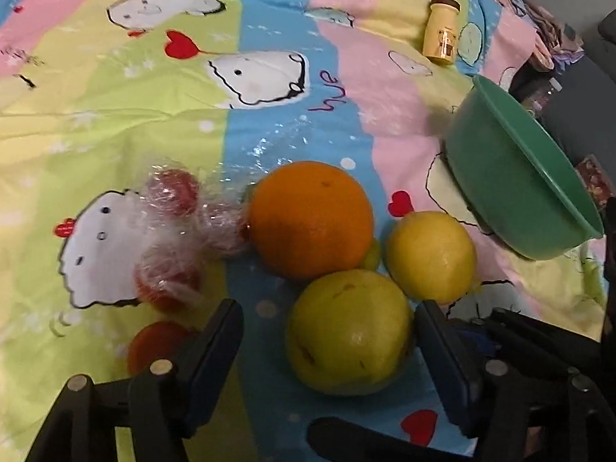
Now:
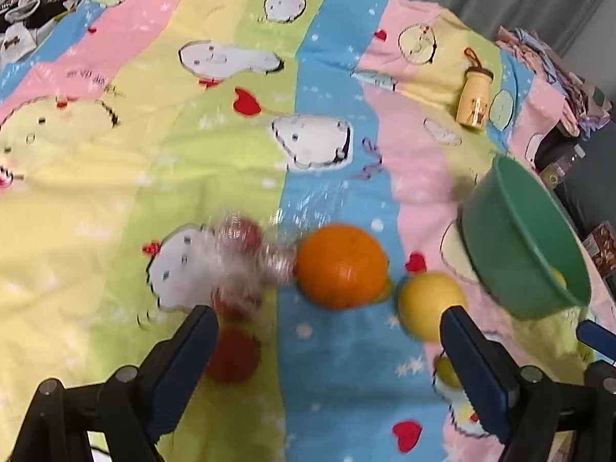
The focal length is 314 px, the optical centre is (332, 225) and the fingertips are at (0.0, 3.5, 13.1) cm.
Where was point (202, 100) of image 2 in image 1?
[128, 47]
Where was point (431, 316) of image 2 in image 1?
[430, 265]
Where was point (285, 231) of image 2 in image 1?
[230, 180]
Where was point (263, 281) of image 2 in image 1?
[202, 250]
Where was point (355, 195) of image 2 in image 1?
[318, 131]
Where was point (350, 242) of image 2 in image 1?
[321, 181]
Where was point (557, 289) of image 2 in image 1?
[574, 219]
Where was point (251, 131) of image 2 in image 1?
[184, 71]
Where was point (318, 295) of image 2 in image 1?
[279, 257]
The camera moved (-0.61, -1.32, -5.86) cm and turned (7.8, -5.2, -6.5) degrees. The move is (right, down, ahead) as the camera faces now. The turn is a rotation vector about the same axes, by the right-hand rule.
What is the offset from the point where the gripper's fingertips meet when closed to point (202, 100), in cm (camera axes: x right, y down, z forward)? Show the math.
In image 1: (128, 47)
Lens distortion: too large to triangulate
Depth ~ 29.2 cm
Right of the camera ~ -13.7 cm
Down from the camera ~ -13.1 cm
From the fingertips = (right, down, depth) - fingertips = (-13.7, -13.1, 29.2) - (0.0, 3.5, 13.1) = (-13.7, -16.6, 16.1) cm
Would the fingertips close on that exact spot? no
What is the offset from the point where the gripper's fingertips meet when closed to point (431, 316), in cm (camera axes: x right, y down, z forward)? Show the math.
In image 1: (430, 265)
Lens distortion: too large to triangulate
Depth ~ 21.1 cm
Right of the camera ~ 7.1 cm
Down from the camera ~ 6.5 cm
From the fingertips = (right, down, depth) - fingertips = (7.1, 6.5, 21.1) - (0.0, 3.5, 13.1) = (7.1, 3.0, 8.0) cm
Would the fingertips close on that exact spot? no
